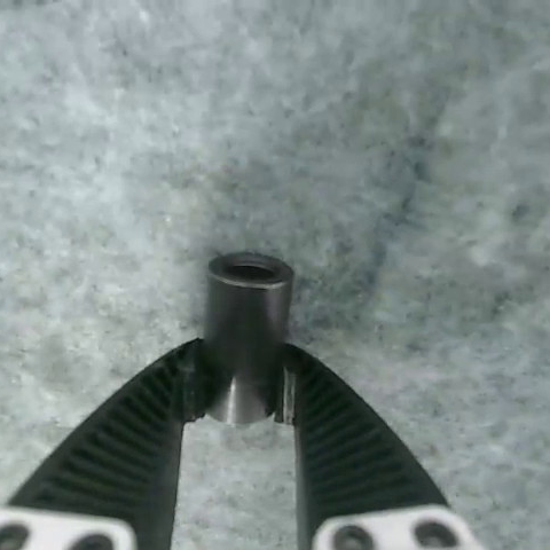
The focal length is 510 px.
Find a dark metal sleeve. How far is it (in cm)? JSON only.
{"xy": [249, 285], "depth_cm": 10.2}
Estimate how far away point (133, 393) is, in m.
0.10
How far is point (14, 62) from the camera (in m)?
0.11
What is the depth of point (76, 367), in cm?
13.2
